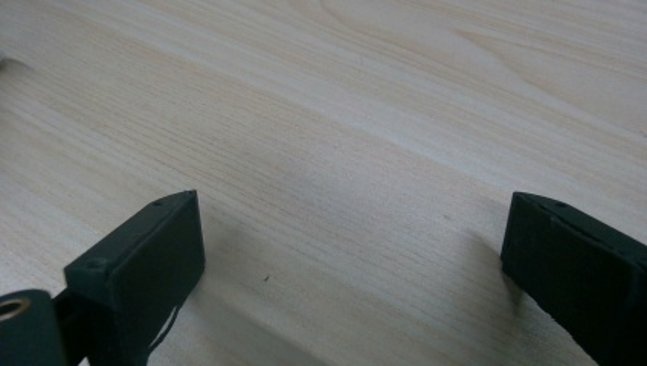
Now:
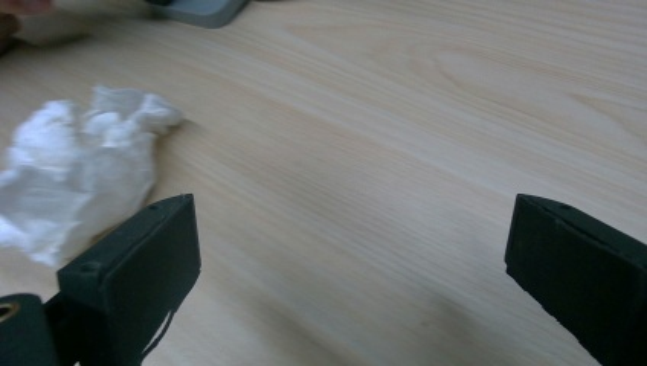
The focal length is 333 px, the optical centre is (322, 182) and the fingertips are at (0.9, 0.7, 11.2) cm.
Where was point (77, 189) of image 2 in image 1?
out of view
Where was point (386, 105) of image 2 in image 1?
[259, 43]
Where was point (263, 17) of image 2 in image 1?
out of view
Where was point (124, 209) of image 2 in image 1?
out of view
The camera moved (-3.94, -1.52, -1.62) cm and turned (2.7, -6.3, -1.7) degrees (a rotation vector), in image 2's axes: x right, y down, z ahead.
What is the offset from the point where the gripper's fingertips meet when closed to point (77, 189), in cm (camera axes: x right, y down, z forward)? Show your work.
Same point in image 1: out of view, so can't triangulate
Depth ≈ 12.5 cm
Right of the camera = (x − centre x) × depth / focal length = (77 − 322) × 12.5 / 333 = -9.2 cm
Down from the camera = (y − centre y) × depth / focal length = (189 − 182) × 12.5 / 333 = 0.3 cm
Offset = (right, down, depth) − fingertips = (-9.2, 0.3, 12.5) − (0.9, 0.7, 11.2) = (-10.1, -0.4, 1.3) cm
If I closed now, would that point be between the fingertips? no
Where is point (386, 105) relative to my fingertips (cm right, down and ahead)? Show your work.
Same point in image 1: (259, 43)
Lens distortion: small
Without the rotation = (259, 43) rotated by (-2.7, 6.3, 1.7) degrees = (301, 62)
Disparity in x = 301 − 386 = -85 px
Pixels from centre = 301 − 322 = -21 px
Depth = (focal length × move right − pixels from centre × move ahead) / disparity = (333 × (-3.94) − (-21) × (-1.62)) / (-85) = (-1312.02 − 34.02) / (-85) = -1346.04 / (-85) = 15.8 cm
Right of the camera = (x − centre x) × depth / focal length = (386 − 322) × 15.8 / 333 = 3.0 cm
Down from the camera = (y − centre y) × depth / focal length = (105 − 182) × 15.8 / 333 = -3.7 cm
Offset = (right, down, depth) − fingertips = (3.0, -3.7, 15.8) − (0.9, 0.7, 11.2) = (2.1, -4.4, 4.6) cm
If I closed now, would that point be between the fingertips? no
